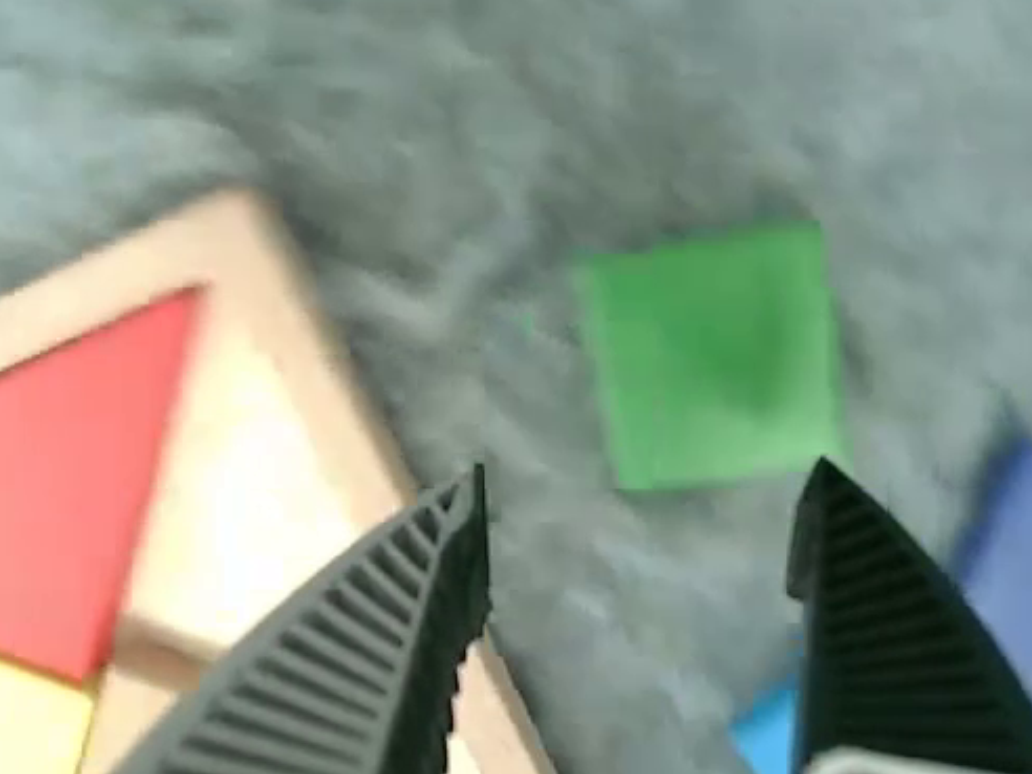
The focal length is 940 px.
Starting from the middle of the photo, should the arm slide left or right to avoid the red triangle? right
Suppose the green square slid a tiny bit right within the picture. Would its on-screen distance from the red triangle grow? yes
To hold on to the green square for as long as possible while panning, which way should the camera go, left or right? right
